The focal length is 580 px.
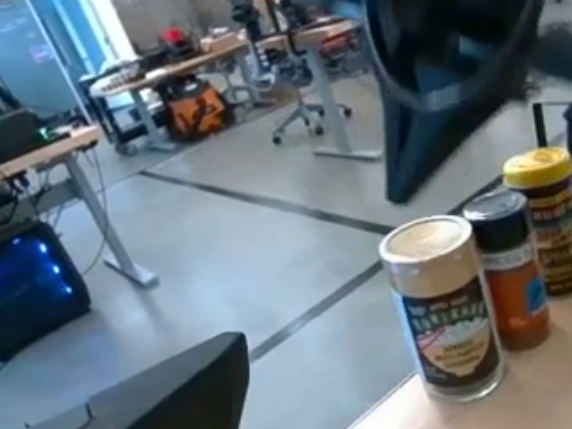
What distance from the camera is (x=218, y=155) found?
497.0 centimetres

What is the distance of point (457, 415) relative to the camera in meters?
0.353

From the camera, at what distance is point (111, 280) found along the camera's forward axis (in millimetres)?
3306

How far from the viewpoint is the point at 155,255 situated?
3418 millimetres

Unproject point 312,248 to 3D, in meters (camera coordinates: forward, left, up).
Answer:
(2.810, -0.138, -0.166)

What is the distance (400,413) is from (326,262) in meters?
2.245

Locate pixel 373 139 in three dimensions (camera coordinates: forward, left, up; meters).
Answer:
(3.917, -0.602, 0.504)

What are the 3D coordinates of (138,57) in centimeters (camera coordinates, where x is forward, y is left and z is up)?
(510.8, 118.4, 128.1)

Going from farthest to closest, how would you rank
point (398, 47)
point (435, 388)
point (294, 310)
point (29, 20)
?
1. point (29, 20)
2. point (294, 310)
3. point (435, 388)
4. point (398, 47)

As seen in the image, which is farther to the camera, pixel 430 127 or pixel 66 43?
pixel 66 43

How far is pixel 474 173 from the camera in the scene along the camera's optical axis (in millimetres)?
2961

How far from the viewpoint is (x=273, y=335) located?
2217 millimetres

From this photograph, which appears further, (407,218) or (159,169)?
(159,169)

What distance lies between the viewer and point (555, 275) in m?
0.411

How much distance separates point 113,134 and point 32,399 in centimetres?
344.9

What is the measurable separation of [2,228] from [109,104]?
290.8 cm

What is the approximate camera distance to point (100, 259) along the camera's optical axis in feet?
11.769

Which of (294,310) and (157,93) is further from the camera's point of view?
(157,93)

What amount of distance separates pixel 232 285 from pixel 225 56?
2.625 meters

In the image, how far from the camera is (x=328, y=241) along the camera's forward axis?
9.212ft

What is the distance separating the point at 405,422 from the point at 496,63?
24.5 centimetres

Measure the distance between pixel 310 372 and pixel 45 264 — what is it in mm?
1560

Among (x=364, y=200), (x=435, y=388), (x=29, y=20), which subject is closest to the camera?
(x=435, y=388)
